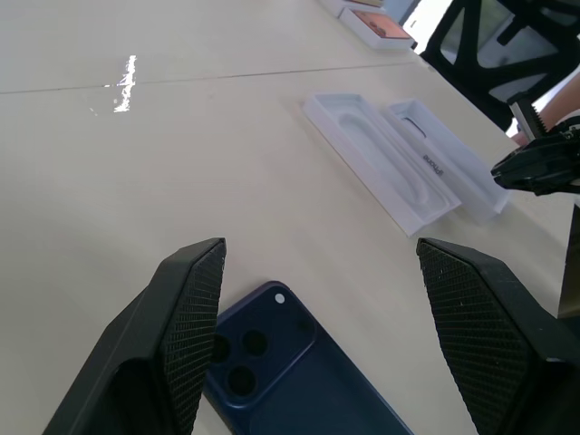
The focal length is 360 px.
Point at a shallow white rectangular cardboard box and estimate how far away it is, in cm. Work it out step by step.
Location: (405, 186)
Edges: (326, 94), (435, 220)
Apparent size = sqrt((435 - 326)**2 + (220 - 94)**2) = 167 px
Physical size ~ 17.4 cm
Distance from the camera = focal length * physical size / apparent size = 360 * 17.4 / 167 = 37.5 cm
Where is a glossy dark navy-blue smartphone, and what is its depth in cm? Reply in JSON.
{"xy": [281, 380], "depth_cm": 18.3}
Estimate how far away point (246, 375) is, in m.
0.175
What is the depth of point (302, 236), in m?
0.258
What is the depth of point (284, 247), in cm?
24.3
